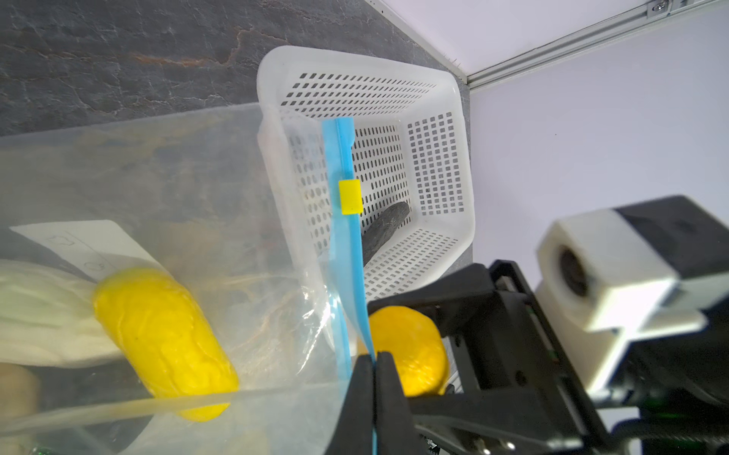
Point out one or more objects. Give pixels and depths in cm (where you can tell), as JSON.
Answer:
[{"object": "basket", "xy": [353, 60], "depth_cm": 24.9}, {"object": "zipper", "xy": [346, 244]}, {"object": "yellow slider", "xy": [350, 196]}, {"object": "fruit", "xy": [406, 351], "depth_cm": 12.7}]

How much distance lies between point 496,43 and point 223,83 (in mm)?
622

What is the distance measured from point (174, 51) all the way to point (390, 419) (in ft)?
1.032

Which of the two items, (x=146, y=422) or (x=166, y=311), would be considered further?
(x=146, y=422)

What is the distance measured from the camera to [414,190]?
1.623 feet

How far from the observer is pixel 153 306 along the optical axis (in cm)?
16.6

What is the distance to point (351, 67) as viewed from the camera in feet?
0.827

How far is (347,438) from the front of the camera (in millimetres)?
62

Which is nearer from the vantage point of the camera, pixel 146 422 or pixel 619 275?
pixel 619 275

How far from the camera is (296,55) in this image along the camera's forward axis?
0.205 m

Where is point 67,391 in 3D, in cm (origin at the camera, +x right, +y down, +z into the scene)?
(-21.9, 11.4, 18.6)

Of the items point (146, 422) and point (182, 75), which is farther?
point (182, 75)

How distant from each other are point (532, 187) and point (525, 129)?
14.4 centimetres

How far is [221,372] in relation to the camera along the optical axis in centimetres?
18.5

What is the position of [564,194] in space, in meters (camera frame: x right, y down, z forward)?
(0.481, -0.067, 0.631)

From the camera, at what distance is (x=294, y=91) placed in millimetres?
245

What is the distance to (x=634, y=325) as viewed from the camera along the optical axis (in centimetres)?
8.8

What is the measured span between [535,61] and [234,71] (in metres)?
0.700
